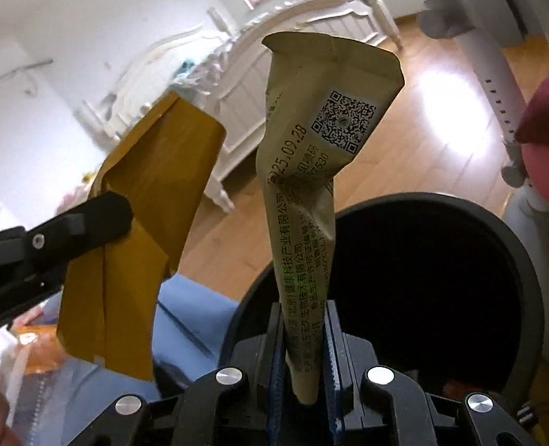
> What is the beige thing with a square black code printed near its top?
It looks like a crumpled, twisted packet or wrapper.
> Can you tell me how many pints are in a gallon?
There are eight pints in a gallon.
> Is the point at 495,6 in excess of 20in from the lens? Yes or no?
No
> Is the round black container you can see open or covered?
The round black container is open at the top.
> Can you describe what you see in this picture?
I see a twisted beige packet with printing on it between my black gripper fingers, above an open round black container, with a golden-brown folded item on the left and a wooden floor and white furniture behind.
